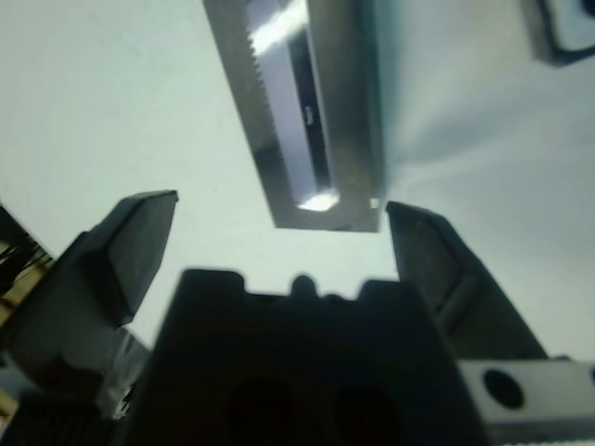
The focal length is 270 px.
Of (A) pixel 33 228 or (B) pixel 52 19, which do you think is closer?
(B) pixel 52 19

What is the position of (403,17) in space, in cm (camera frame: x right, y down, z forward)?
(4.6, -8.0, 10.4)

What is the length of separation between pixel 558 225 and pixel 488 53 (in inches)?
3.36

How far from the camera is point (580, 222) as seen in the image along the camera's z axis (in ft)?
0.390

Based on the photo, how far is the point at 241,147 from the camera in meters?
0.165

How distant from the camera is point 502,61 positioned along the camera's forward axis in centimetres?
10.0

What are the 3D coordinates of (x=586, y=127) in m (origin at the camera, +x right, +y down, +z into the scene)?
(0.116, -0.037, 0.100)

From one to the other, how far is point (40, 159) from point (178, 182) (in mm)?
168

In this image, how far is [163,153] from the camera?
19.2cm

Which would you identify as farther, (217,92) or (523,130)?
(217,92)

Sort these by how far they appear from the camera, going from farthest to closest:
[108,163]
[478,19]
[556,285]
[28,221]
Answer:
[28,221] > [108,163] > [556,285] > [478,19]

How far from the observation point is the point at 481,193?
13.0 cm

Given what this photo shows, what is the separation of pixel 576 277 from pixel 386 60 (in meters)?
0.143

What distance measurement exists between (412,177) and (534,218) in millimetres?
58

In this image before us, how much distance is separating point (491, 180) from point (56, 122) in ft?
0.983

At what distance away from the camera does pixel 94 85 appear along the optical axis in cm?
18.0

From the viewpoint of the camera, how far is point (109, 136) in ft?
0.667

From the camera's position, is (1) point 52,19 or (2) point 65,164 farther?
(2) point 65,164

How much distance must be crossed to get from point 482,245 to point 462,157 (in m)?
0.053

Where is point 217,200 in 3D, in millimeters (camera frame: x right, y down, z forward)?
(-49, -18, 199)

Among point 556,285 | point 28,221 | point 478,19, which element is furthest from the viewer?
point 28,221

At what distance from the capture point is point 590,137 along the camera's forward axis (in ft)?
0.330

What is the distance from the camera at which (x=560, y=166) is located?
0.111 meters
